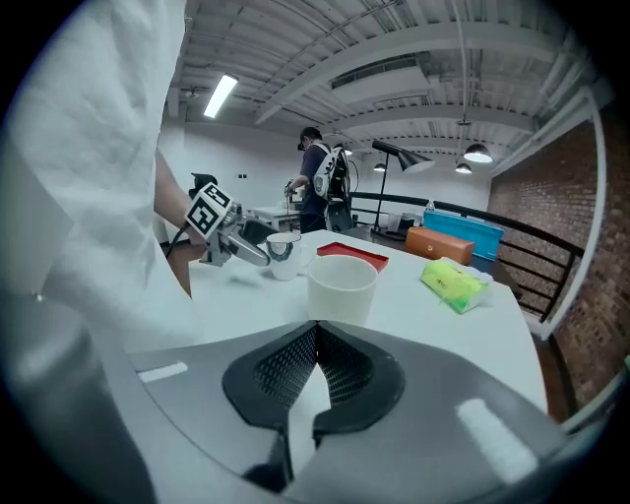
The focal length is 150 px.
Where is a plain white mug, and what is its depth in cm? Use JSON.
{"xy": [285, 251], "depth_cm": 29.6}
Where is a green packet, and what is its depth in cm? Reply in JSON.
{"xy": [445, 274], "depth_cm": 25.9}
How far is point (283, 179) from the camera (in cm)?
413.0
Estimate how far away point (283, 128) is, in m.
3.64
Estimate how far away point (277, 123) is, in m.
3.48
